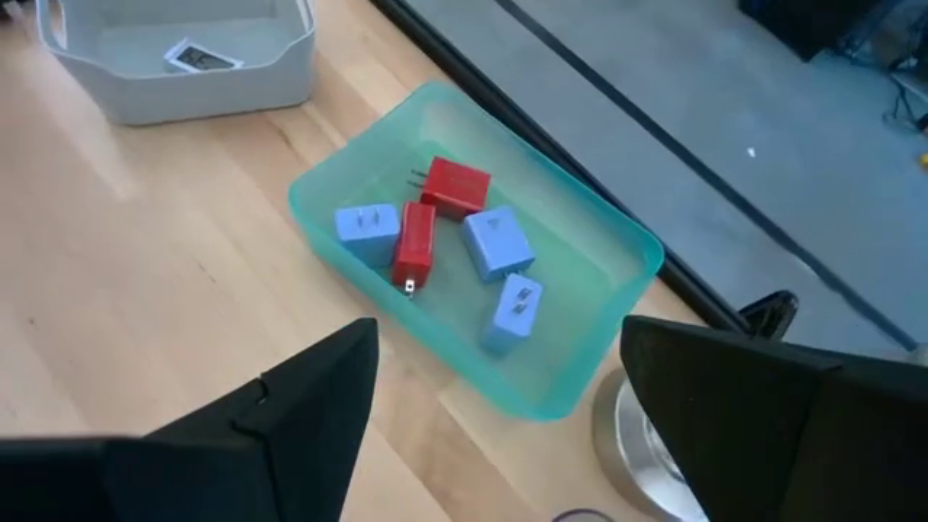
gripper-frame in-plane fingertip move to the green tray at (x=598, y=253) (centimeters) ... right: 12, down: 9
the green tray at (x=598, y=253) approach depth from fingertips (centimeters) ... 32
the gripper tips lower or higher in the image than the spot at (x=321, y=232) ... lower
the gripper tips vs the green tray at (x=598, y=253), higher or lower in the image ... lower
